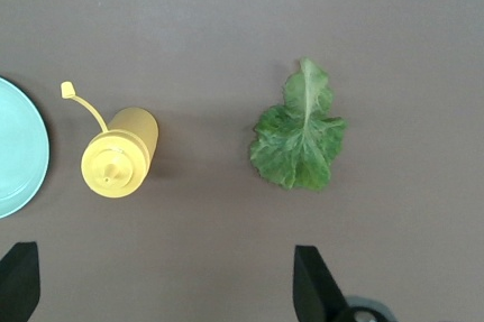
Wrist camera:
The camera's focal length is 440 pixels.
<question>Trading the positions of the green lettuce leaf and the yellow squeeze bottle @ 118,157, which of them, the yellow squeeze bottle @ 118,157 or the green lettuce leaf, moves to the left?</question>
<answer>The green lettuce leaf</answer>
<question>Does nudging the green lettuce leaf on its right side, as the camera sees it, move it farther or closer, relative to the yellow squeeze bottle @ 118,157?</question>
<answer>Closer</answer>
